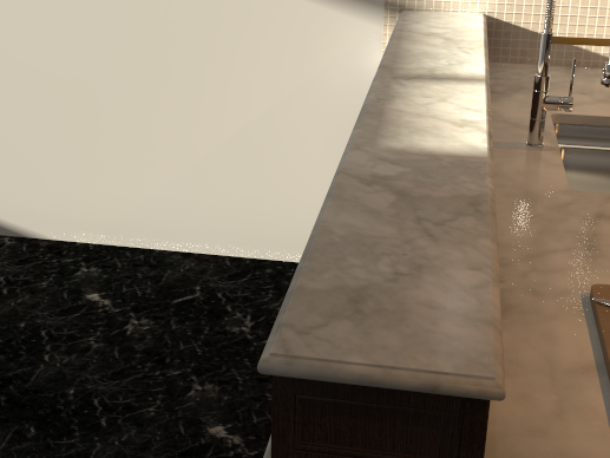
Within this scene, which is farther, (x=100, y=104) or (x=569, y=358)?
(x=100, y=104)

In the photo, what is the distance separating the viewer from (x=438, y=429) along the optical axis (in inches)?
56.5

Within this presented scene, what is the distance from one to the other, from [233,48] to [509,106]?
1263 mm

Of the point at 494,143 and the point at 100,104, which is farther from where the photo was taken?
the point at 100,104

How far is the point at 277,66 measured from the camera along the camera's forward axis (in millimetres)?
4186

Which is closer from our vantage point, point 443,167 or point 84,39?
point 443,167

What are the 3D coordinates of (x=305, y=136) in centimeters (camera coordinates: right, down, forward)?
(0, -38, 428)

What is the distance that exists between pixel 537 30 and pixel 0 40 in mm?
2188

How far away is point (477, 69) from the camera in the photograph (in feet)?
10.2

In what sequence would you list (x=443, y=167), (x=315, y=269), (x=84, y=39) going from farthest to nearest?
1. (x=84, y=39)
2. (x=443, y=167)
3. (x=315, y=269)

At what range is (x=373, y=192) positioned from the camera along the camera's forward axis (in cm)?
204

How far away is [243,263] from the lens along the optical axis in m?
4.45

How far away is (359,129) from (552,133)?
91 cm

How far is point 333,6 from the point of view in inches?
160

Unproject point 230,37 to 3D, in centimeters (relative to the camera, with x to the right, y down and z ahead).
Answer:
(-30, -77, 417)

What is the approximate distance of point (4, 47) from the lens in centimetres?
433

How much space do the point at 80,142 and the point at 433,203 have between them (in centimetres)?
274

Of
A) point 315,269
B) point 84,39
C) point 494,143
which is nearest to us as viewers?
point 315,269

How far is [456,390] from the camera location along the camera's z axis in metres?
1.38

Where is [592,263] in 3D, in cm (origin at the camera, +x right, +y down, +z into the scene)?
(60, 7, 222)

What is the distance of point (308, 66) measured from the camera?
164 inches

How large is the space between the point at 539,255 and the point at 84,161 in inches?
105

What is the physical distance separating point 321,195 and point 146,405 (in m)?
1.36
